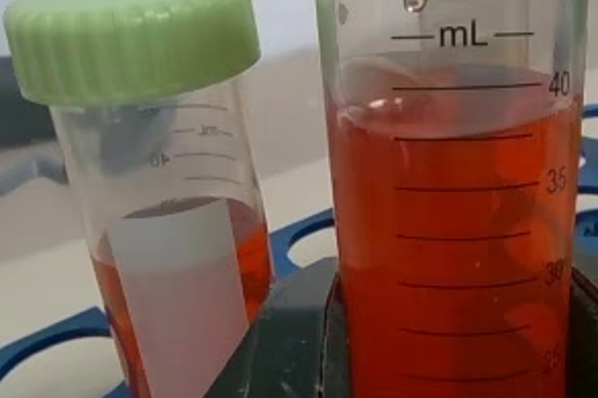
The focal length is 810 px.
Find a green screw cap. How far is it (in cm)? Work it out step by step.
Pixel: (135, 37)
Edge pixels: (12, 55), (253, 21)
Size in pixels = √((253 − 12)² + (55 − 21)²) = 243 px
Real size ≈ 3.4 cm
Depth = focal length × real size / size in pixels = 810 × 3.4 / 243 = 11.3 cm
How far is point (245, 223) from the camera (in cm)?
13.0
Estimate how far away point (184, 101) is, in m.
0.12
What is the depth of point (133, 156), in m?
0.12
